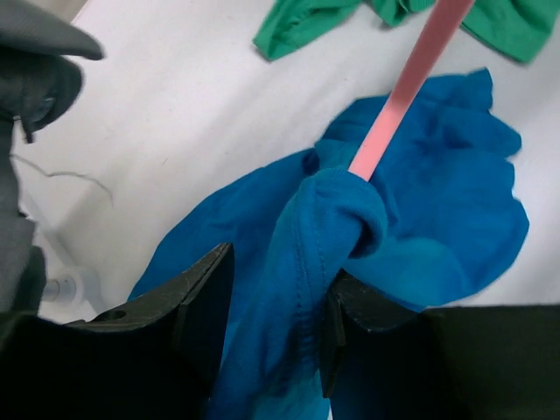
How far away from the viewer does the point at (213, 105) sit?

Roughly 42.9 cm.

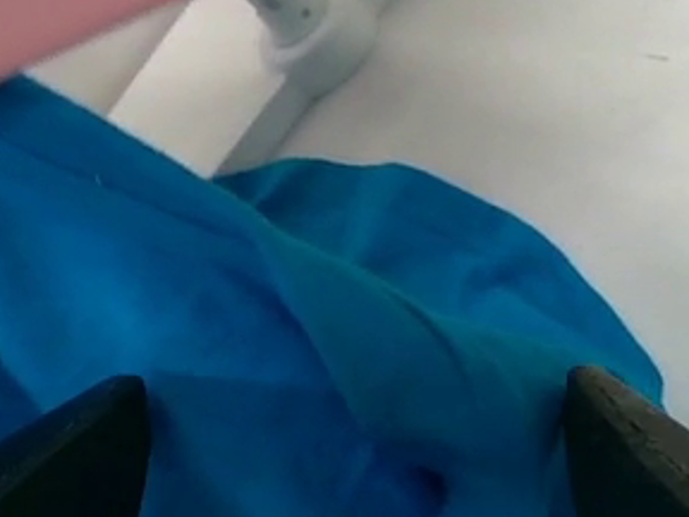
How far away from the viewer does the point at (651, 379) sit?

Roughly 26.7 cm.

